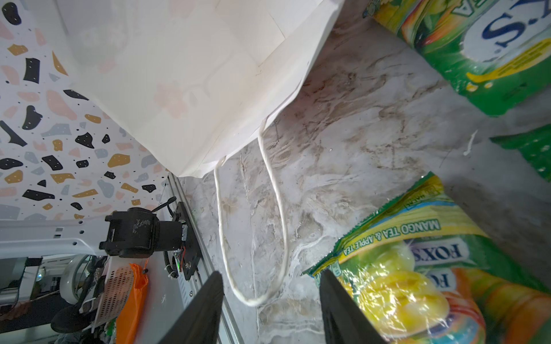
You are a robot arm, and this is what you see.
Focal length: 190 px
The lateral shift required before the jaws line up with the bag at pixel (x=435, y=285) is 94 millimeters to the right.
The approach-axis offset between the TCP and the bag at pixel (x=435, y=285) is 7 millimeters.
